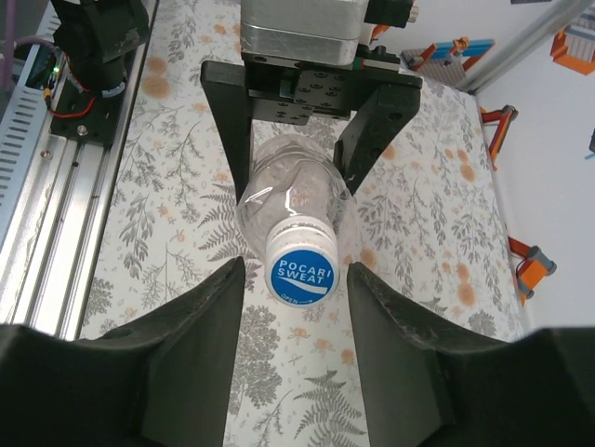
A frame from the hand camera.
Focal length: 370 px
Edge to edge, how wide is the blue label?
About 0.9 inches.

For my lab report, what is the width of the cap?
I'd put it at 1.1 inches.

